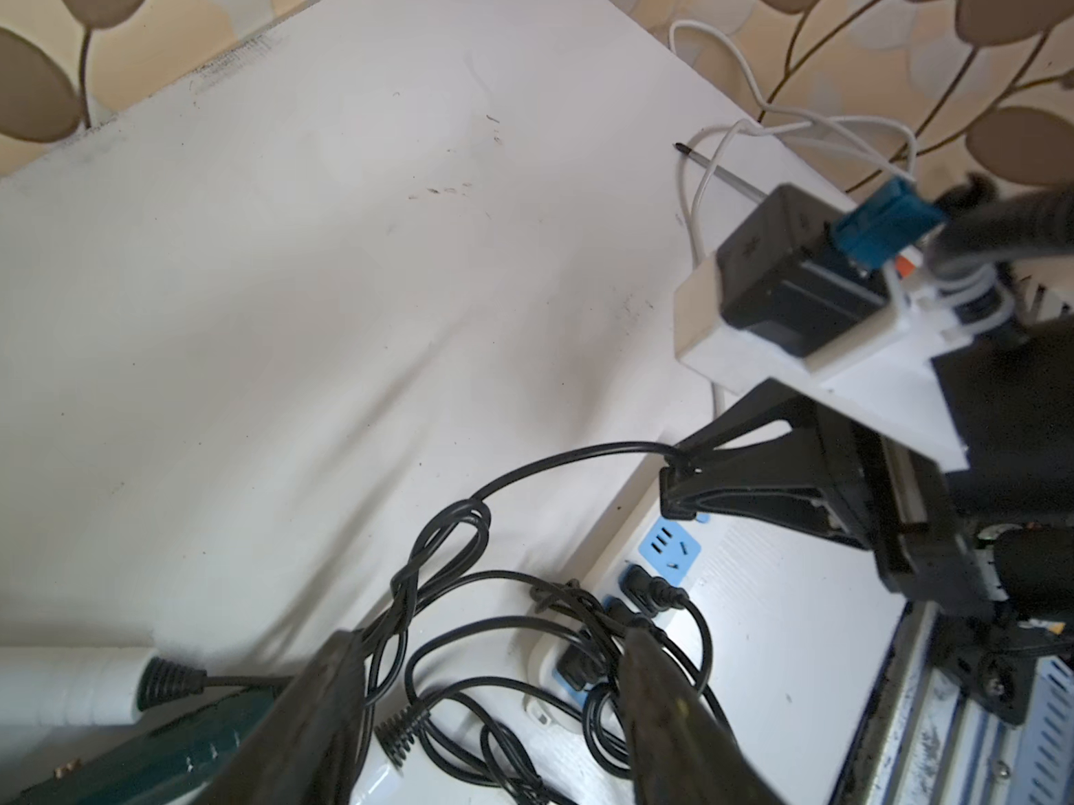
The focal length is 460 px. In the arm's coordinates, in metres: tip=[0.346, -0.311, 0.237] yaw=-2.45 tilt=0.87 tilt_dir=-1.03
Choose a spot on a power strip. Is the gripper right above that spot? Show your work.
Power strip: at (652, 542)
Where the gripper would land: (430, 613)
Offset right in the image ≈ 0.142 m
Offset up in the image ≈ 0.040 m
Image right, in the arm's axes = (cos(yaw), sin(yaw)) = (cos(-2.45), sin(-2.45)) = (-0.770, -0.638)
Image up, in the arm's axes = (-sin(yaw), cos(yaw)) = (0.638, -0.770)
Move = offset right × image right + offset up × image up = 0.142 × (-0.770, -0.638) + 0.040 × (0.638, -0.770) = (-0.084, -0.121) m
New position = tip + move = (0.346, -0.311) + (-0.084, -0.121) = (0.262, -0.432) m
Length of the move = √((-0.084)² + (-0.121)²) = 0.147 m
Lined up (within 0.02 m)? 0.147 ≥ 0.02, so no
